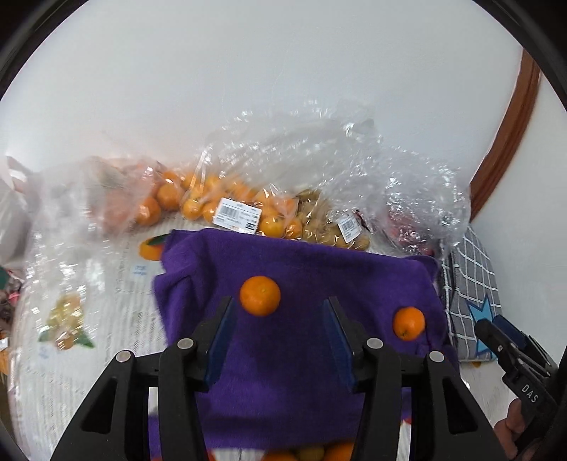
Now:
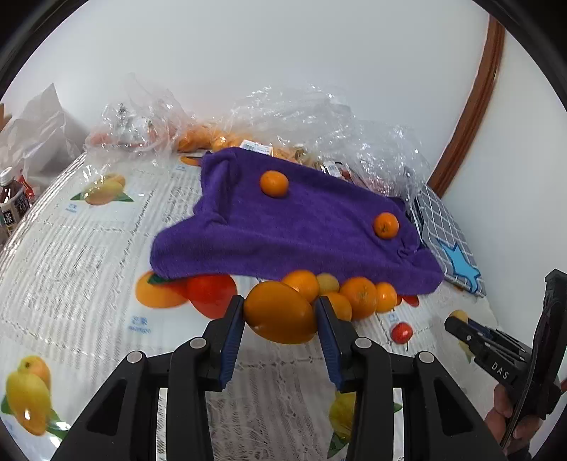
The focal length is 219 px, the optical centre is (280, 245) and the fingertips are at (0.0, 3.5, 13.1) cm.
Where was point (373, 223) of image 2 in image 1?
[393, 321]
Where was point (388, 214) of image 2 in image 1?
[412, 309]
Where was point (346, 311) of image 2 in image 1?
out of view
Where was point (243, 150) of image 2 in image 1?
[218, 232]
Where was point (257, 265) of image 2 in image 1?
[237, 440]
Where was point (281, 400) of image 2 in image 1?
out of view
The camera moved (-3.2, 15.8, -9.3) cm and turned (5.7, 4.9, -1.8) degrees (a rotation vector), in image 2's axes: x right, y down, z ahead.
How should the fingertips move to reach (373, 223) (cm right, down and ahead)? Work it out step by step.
Same point in image 1: (393, 321)
Lens distortion: too large to triangulate
Depth ≈ 33.3 cm
Right of the camera ≈ 15.3 cm
Down from the camera ≈ -3.7 cm
From the fingertips = (right, down, depth) - fingertips = (15.3, -3.7, 33.3) - (0.0, 3.5, 13.1) = (15.3, -7.2, 20.2) cm
Would the fingertips close on that exact spot? no
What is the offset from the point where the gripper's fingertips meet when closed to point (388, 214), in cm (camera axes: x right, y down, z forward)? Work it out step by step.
Same point in image 1: (412, 309)
Lens distortion: too large to triangulate
Depth ≈ 31.5 cm
Right of the camera ≈ 17.2 cm
Down from the camera ≈ -5.0 cm
From the fingertips = (right, down, depth) - fingertips = (17.2, -5.0, 31.5) - (0.0, 3.5, 13.1) = (17.2, -8.5, 18.4) cm
Would the fingertips close on that exact spot? no
